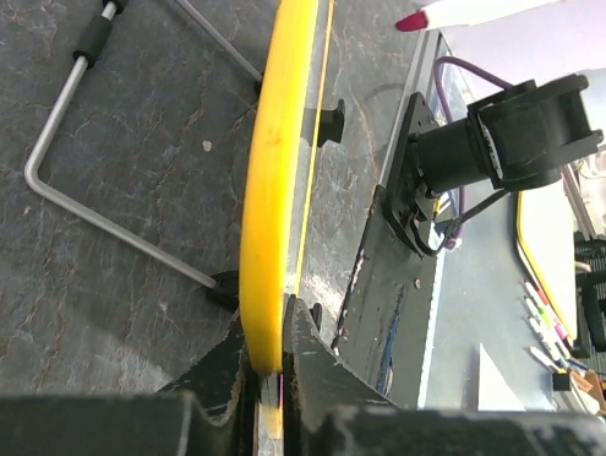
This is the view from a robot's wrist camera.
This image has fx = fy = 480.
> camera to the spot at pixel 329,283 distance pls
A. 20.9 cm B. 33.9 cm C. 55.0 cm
B
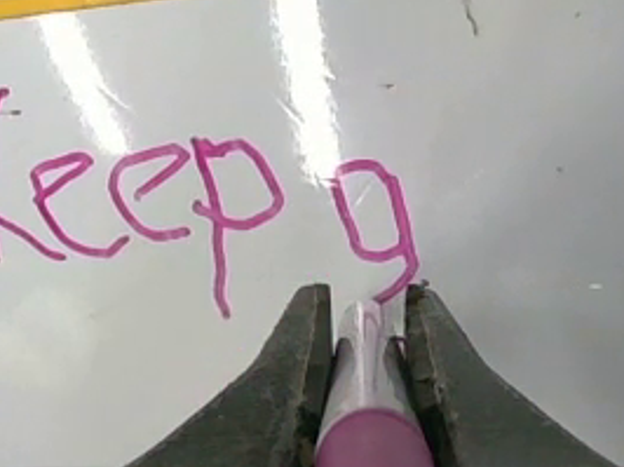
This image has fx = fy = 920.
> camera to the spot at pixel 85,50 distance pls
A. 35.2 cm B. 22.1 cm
B
